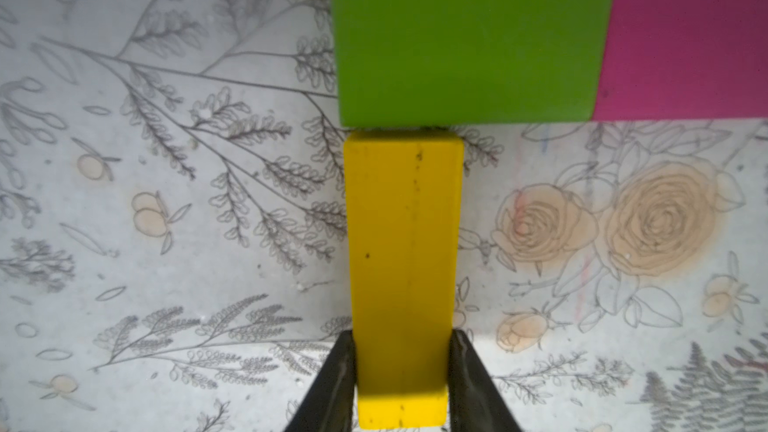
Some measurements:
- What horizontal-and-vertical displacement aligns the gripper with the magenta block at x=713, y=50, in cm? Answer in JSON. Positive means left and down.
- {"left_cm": -7.2, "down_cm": -8.2}
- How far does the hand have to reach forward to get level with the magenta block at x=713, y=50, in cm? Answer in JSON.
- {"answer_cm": 1.2}
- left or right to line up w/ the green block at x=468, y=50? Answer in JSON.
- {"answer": "right"}
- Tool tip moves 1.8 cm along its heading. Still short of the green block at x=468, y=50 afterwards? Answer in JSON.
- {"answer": false}
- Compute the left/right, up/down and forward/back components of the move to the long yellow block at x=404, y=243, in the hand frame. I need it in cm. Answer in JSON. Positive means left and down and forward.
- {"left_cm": 0.0, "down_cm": -4.0, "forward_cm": -0.1}
